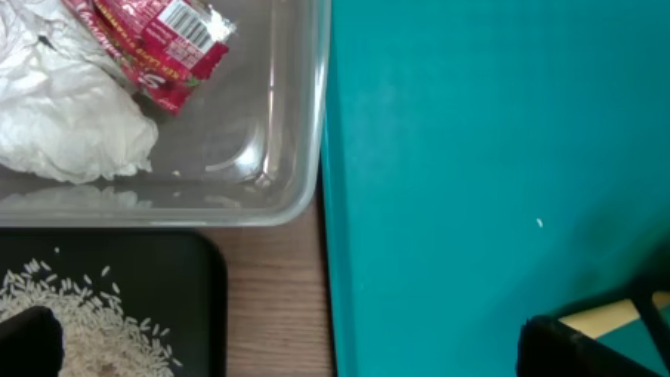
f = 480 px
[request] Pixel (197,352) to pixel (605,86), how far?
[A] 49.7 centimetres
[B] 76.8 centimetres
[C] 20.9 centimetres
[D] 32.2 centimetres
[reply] D
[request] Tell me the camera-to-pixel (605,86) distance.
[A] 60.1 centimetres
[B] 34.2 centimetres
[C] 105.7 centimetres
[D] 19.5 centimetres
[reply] B
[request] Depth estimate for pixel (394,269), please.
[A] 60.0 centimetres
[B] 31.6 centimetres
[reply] B
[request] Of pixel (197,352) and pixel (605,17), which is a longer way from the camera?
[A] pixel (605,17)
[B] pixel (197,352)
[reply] A
